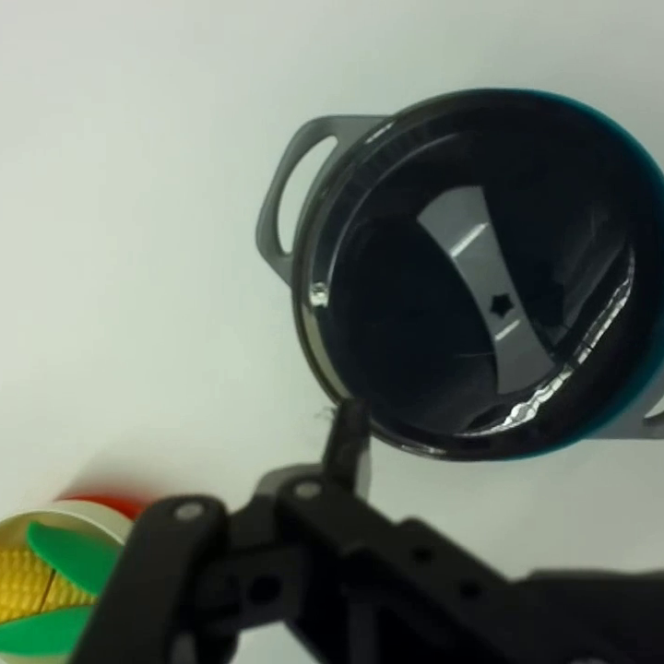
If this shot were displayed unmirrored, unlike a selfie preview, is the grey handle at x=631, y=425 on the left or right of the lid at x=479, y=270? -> Right.
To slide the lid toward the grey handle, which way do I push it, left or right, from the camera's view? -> Right.
